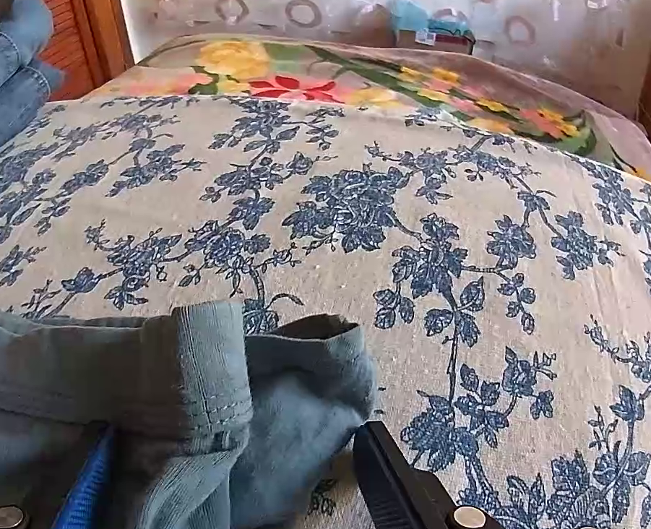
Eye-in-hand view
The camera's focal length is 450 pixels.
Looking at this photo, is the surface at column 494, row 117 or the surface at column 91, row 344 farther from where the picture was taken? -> The surface at column 494, row 117
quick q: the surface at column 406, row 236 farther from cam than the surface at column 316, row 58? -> No
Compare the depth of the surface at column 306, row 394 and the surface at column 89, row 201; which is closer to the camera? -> The surface at column 306, row 394
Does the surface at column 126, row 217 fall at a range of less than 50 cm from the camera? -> Yes
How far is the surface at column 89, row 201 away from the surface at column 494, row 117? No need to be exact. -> 95 cm
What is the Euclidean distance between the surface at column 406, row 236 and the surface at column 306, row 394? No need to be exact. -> 10 cm
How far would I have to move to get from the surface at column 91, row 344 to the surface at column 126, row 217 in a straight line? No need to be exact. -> 11 cm
